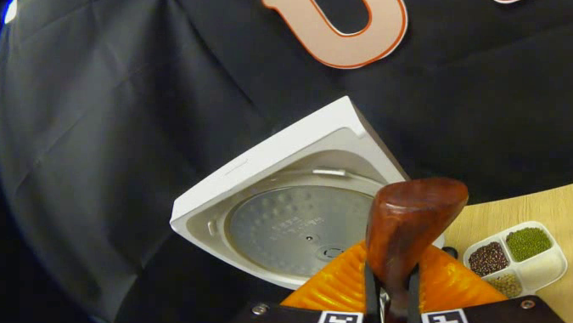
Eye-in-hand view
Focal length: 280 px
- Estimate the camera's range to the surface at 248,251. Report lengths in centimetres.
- 28.4 centimetres.
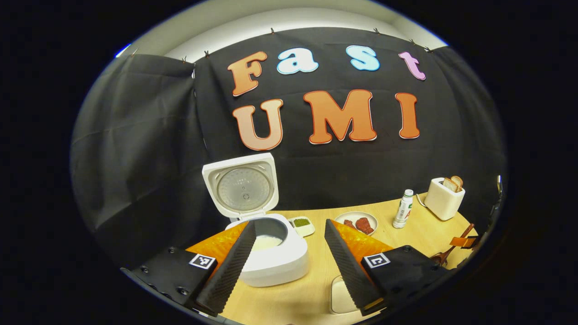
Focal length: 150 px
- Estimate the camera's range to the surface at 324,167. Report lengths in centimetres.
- 75.6 centimetres.
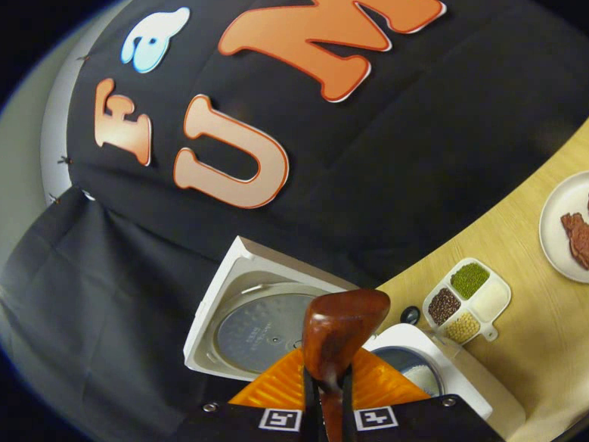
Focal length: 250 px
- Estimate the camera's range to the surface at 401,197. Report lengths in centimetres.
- 50.5 centimetres.
